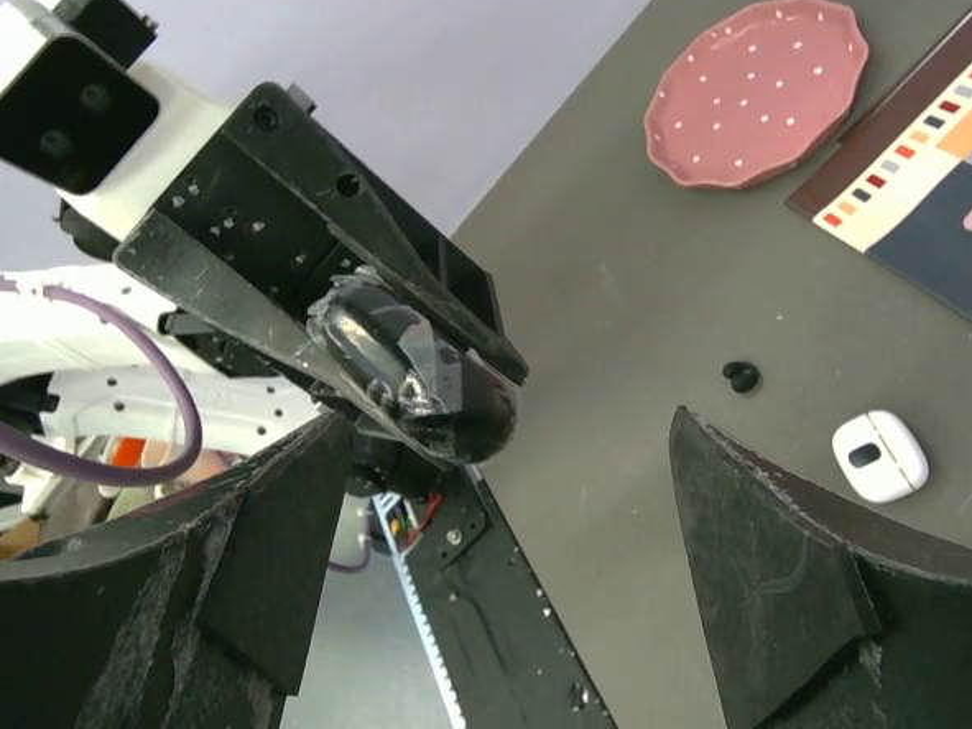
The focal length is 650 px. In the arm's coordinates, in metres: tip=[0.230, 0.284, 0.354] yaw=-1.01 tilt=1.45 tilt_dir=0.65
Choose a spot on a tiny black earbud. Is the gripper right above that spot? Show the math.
Tiny black earbud: pixel (744, 376)
Going straight down, the gripper lands at: (852, 612)
Gap right in the image ≈ -0.031 m
Gap up in the image ≈ 0.165 m
Image right, in the arm's axes = (cos(yaw), sin(yaw)) = (cos(-1.01), sin(-1.01)) = (0.532, -0.847)
Image up, in the arm's axes = (-sin(yaw), cos(yaw)) = (0.847, 0.532)
Move = gap right × image right + gap up × image up = -0.031 × (0.532, -0.847) + 0.165 × (0.847, 0.532) = (0.123, 0.114) m
Goal = tip + move = (0.230, 0.284) + (0.123, 0.114) = (0.353, 0.398) m
Length of the move = √(0.123² + 0.114²) = 0.168 m
Lined up (within 0.02 m)? 0.168 ≥ 0.02, so no
